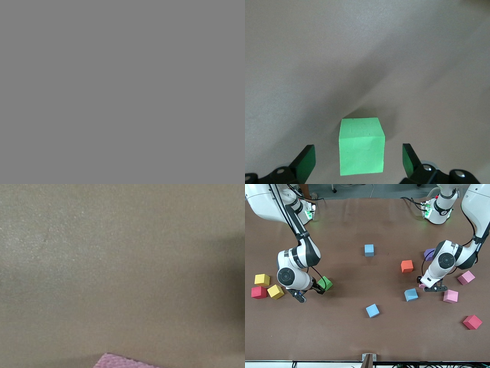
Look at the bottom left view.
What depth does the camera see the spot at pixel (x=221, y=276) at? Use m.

0.178 m

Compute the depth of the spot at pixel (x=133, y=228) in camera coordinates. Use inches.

7.3 in

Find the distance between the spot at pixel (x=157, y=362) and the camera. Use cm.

18.5 cm

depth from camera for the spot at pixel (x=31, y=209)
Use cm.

19.4 cm

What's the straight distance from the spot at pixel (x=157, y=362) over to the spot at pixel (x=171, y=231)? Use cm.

7.0 cm

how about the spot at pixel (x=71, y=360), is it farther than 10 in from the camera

no

